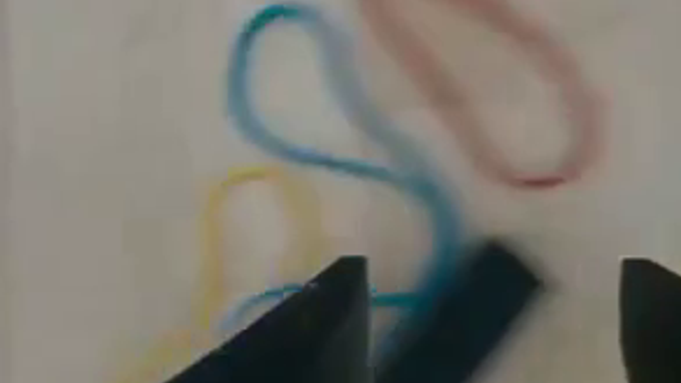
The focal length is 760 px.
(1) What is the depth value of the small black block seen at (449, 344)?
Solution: 18.3 cm
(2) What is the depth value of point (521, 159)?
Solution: 19.4 cm
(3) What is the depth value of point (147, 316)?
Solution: 20.4 cm
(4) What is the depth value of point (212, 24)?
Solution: 20.9 cm
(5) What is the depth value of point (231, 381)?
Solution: 7.0 cm
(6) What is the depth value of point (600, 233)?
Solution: 19.0 cm
